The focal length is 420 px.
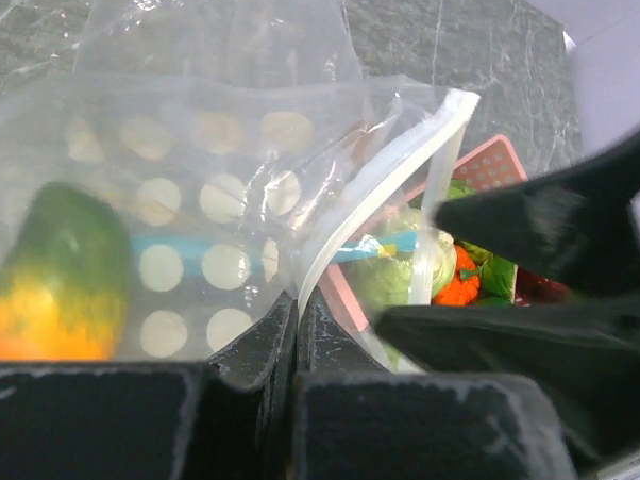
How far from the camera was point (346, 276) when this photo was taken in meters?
0.318

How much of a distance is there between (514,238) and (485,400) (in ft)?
0.656

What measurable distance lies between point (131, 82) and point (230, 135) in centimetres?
8.8

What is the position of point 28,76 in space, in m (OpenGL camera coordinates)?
(-0.209, 0.117, -0.296)

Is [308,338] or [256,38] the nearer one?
[308,338]

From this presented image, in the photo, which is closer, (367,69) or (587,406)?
(587,406)

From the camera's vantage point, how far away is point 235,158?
36.2cm

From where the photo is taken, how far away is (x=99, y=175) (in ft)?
1.014

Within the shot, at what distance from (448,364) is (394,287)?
17.4 centimetres

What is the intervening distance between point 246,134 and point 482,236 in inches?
9.38

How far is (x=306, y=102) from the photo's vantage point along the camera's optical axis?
418mm

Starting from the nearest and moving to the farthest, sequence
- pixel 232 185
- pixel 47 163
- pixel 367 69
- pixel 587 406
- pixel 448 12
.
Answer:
1. pixel 587 406
2. pixel 47 163
3. pixel 232 185
4. pixel 367 69
5. pixel 448 12

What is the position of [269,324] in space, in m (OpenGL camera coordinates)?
(-0.013, -0.021, -0.104)

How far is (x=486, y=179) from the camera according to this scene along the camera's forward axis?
0.492m

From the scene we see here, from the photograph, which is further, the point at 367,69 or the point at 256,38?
the point at 367,69

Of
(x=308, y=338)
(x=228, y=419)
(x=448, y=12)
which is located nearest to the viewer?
(x=228, y=419)

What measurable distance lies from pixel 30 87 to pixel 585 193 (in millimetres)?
356

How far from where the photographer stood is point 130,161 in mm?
323

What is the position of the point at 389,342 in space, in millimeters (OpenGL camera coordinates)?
(26, -38, -154)

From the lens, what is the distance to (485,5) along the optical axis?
0.656 meters

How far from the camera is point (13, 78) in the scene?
11.46 inches

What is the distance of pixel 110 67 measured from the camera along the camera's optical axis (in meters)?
0.328

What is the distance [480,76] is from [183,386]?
675 mm
